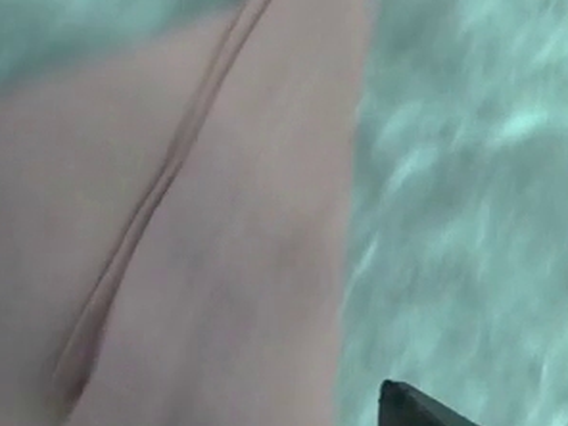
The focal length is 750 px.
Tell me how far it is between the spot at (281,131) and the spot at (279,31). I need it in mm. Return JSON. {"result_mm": 28}
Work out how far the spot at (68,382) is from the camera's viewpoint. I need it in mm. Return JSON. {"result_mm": 209}
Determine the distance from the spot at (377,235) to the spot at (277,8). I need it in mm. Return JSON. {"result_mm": 79}
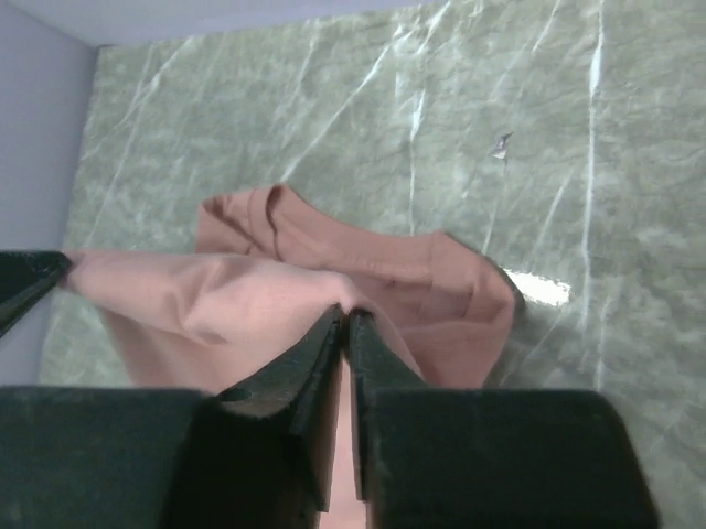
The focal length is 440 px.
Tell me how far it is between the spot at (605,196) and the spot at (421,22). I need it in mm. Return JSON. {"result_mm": 159}
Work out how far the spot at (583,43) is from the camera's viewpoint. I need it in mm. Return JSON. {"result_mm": 223}
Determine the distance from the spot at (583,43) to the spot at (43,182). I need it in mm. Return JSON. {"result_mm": 599}
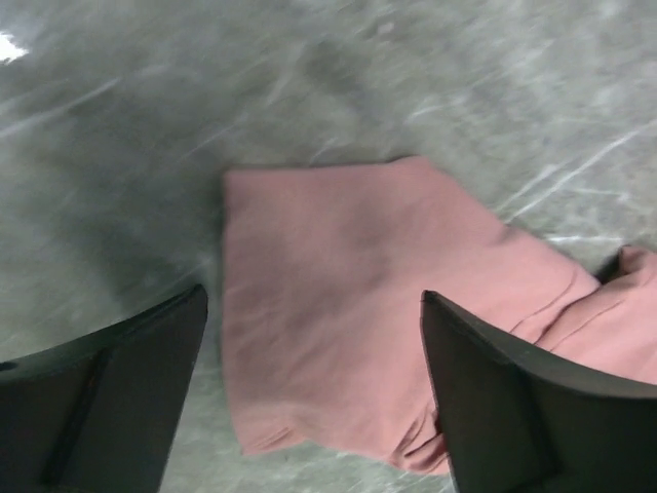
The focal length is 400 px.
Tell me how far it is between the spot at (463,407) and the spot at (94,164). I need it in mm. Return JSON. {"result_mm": 121}
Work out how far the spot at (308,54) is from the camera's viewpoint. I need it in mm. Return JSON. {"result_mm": 119}
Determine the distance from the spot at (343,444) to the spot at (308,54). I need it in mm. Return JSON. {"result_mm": 204}
